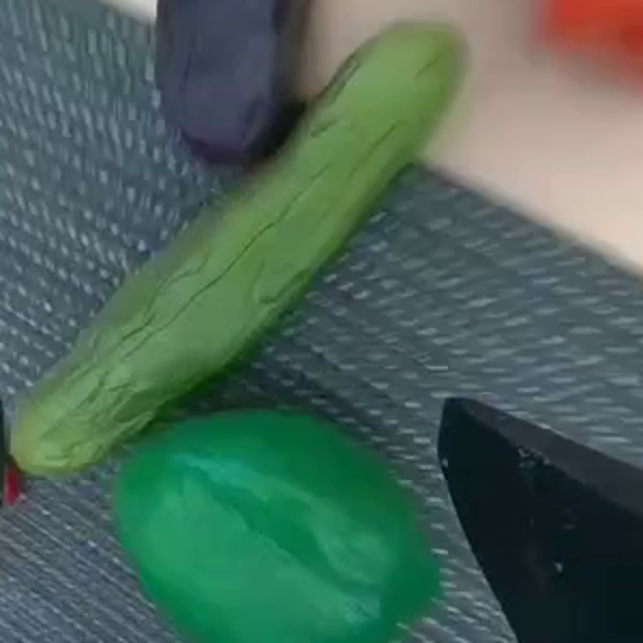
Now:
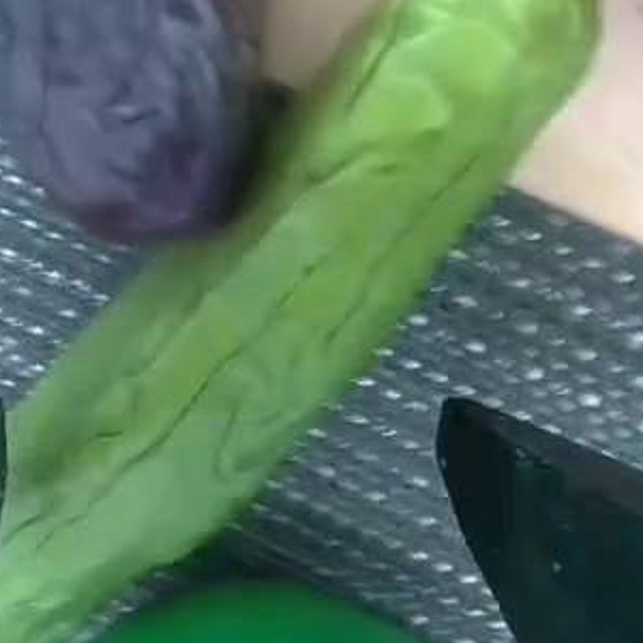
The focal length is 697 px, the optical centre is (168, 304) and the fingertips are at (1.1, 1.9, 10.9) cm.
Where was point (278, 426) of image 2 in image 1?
[285, 277]
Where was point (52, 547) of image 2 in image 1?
[145, 348]
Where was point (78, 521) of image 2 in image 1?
[164, 329]
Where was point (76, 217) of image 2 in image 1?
[191, 146]
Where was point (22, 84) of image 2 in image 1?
[176, 70]
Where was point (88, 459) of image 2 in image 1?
[176, 290]
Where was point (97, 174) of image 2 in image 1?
[208, 119]
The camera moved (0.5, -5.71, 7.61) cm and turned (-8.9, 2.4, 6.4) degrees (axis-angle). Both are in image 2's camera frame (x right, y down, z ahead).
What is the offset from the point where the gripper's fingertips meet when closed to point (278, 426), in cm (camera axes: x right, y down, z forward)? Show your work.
In image 1: (285, 277)
Lens distortion: small
With the camera's turn undone = (285, 277) rotated by (8.9, -2.4, -6.4) degrees = (247, 156)
Parallax in y = 156 - 426 = -270 px
Pixels from centre = 156 - 304 = -148 px
Depth = (focal length * move down - pixels from centre * move ahead) / parallax = (697 * (-5.71) - (-148) * 7.61) / (-270) = (-3979.87 - (-1126.28)) / (-270) = -2853.59 / (-270) = 10.6 cm
Right of the camera = (x - centre x) * depth / focal length = (278 - 168) * 10.6 / 697 = 1.7 cm
Down from the camera = (y - centre y) * depth / focal length = (426 - 304) * 10.6 / 697 = 1.9 cm
From the fingertips = (right, down, depth) - fingertips = (1.7, 1.9, 10.6) - (1.1, 1.9, 10.9) = (0.6, 0.0, -0.3) cm
Between the fingers? yes
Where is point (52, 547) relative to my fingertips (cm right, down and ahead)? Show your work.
In image 1: (145, 348)
Lens distortion: small
With the camera's turn undone = (145, 348) rotated by (8.9, -2.4, -6.4) degrees = (115, 244)
Parallax in y = 244 - 547 = -303 px
Pixels from centre = 244 - 304 = -60 px
Depth = (focal length * move down - pixels from centre * move ahead) / parallax = (697 * (-5.71) - (-60) * 7.61) / (-303) = (-3979.87 - (-456.6)) / (-303) = -3523.27 / (-303) = 11.6 cm
Right of the camera = (x - centre x) * depth / focal length = (52 - 168) * 11.6 / 697 = -1.9 cm
Down from the camera = (y - centre y) * depth / focal length = (547 - 304) * 11.6 / 697 = 4.0 cm
From the fingertips = (right, down, depth) - fingertips = (-1.9, 4.0, 11.6) - (1.1, 1.9, 10.9) = (-3.0, 2.1, 0.7) cm
Between the fingers? no
